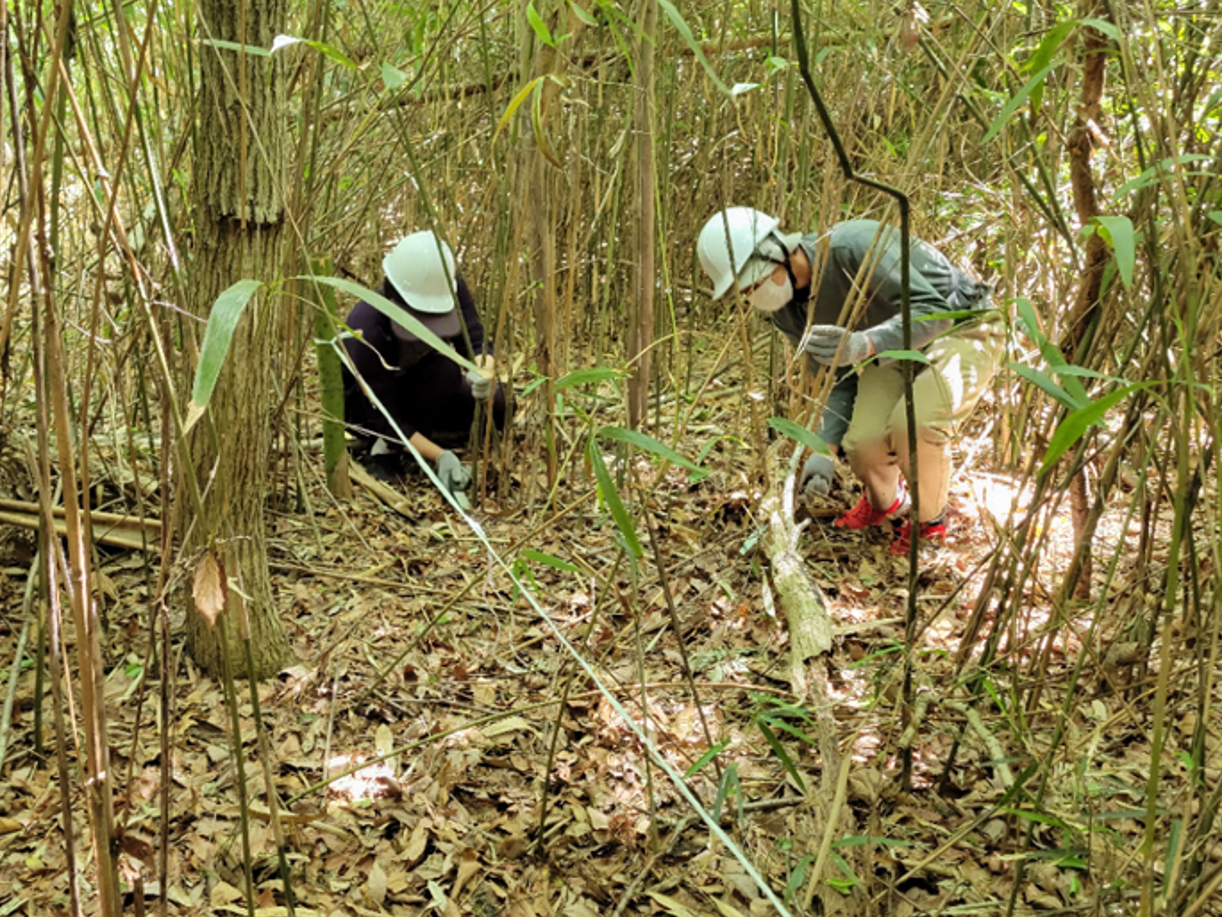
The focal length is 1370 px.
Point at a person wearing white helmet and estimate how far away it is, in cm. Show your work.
Location: (862, 329)
Edges: (758, 211), (944, 533)
Apparent span = sqrt((944 - 758)^2 + (533 - 211)^2) = 372 px
True span: about 121.3 cm
Depth = focal length * true span / apparent span = 1370 * 121.3 / 372 = 446.7 cm
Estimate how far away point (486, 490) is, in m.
4.787
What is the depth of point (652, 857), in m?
3.095
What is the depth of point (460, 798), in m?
3.326
